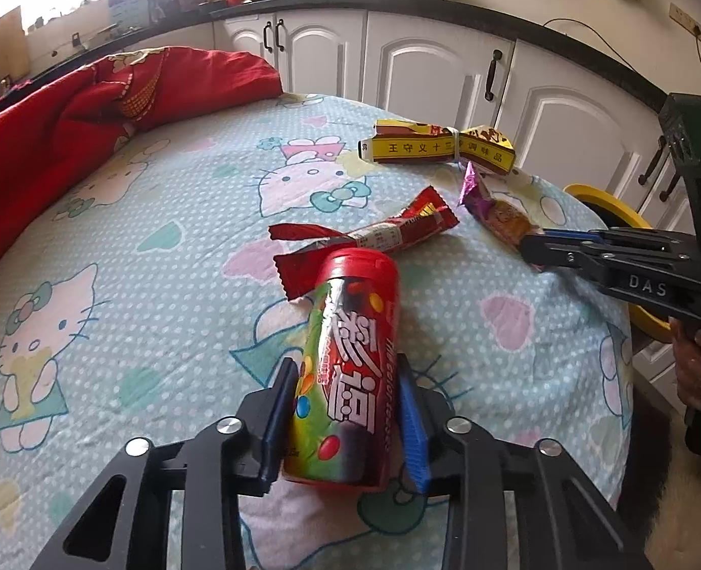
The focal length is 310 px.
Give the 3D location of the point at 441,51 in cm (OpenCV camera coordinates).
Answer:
(21.8, -54.5, 55.3)

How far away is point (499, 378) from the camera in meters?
0.12

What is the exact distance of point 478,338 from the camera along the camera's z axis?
13.7 cm

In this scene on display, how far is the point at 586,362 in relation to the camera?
0.13 m

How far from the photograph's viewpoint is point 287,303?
14.2 cm

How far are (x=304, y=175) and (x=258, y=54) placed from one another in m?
1.10

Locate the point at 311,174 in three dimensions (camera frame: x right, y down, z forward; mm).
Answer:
(-28, -80, 215)

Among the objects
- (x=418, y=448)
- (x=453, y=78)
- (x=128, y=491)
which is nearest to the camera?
(x=128, y=491)

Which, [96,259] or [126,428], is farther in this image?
[96,259]

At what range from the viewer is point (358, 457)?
8.1 cm

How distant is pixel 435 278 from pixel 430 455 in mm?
103

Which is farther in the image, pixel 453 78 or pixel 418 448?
pixel 453 78

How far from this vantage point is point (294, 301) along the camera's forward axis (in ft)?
0.47

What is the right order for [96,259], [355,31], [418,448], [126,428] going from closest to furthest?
1. [418,448]
2. [126,428]
3. [96,259]
4. [355,31]

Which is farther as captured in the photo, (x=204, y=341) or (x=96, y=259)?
(x=96, y=259)

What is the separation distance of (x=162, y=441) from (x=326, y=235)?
113mm

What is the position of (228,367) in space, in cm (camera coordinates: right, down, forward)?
(-5.1, 3.4, 11.9)

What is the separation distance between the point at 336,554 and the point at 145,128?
0.42 meters

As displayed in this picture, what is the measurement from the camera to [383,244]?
0.15m

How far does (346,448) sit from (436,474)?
0.092 feet

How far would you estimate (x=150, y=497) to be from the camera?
1.99 inches

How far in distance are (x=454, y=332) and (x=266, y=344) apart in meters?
0.09

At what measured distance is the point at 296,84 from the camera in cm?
90.7
